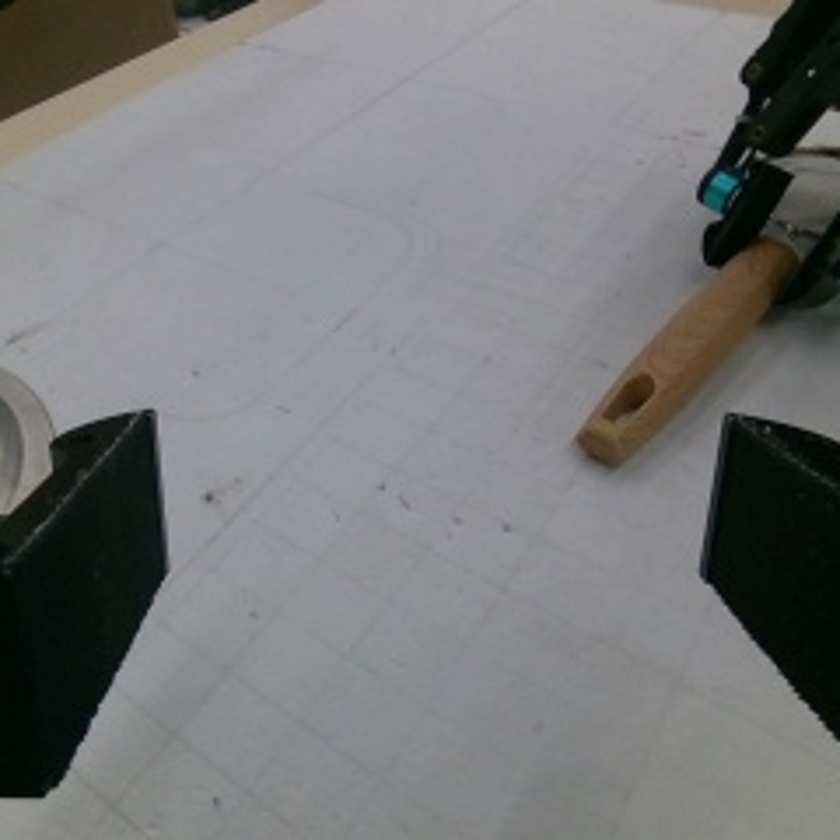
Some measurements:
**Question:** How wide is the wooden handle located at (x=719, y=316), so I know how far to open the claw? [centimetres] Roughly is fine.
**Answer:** 2 cm wide.

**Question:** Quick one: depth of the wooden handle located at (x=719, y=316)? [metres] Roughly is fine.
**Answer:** 0.26 m from the camera.

